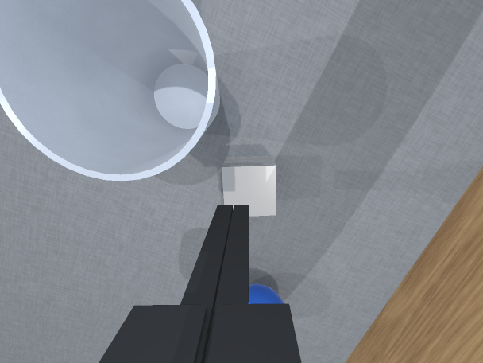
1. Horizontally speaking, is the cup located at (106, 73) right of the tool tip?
nope
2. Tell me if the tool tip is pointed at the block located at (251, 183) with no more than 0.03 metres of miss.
yep
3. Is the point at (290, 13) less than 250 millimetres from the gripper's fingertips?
yep
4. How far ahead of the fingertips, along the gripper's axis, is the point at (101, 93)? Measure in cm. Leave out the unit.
2.2
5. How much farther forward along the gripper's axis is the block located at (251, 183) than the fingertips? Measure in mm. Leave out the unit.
44
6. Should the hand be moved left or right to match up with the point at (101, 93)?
left
